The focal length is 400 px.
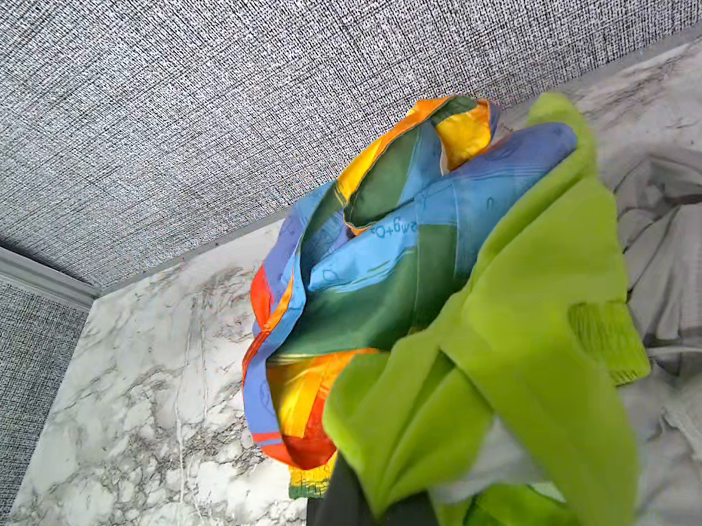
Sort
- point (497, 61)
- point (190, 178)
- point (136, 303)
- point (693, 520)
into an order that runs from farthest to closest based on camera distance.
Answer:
1. point (136, 303)
2. point (190, 178)
3. point (497, 61)
4. point (693, 520)

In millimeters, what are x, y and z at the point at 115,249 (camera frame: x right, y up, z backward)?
(-461, 31, -827)

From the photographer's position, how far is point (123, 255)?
0.840 meters

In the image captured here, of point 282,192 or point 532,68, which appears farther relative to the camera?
point 282,192

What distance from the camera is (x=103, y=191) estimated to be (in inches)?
27.34

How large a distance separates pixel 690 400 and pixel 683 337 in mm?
44

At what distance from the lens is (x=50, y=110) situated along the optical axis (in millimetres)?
562

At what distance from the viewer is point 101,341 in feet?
2.620

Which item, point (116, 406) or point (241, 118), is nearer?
point (241, 118)

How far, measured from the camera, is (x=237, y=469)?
0.494 metres

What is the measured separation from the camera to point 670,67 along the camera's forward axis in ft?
1.267

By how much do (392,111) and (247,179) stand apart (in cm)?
26.3

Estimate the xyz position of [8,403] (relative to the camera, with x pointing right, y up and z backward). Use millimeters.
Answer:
(-615, -232, -802)

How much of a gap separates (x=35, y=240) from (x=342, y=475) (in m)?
0.955

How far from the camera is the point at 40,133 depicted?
0.599 meters

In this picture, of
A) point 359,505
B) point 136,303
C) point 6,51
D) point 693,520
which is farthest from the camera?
point 136,303

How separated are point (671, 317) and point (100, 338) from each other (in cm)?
87.7

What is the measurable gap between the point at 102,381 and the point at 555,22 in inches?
33.25

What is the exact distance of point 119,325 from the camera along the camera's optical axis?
2.584 feet

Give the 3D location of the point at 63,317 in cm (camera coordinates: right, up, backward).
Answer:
(-59.9, -10.1, -90.4)

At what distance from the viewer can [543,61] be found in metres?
0.449

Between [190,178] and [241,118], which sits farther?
[190,178]

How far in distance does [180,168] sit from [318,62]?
0.294 metres
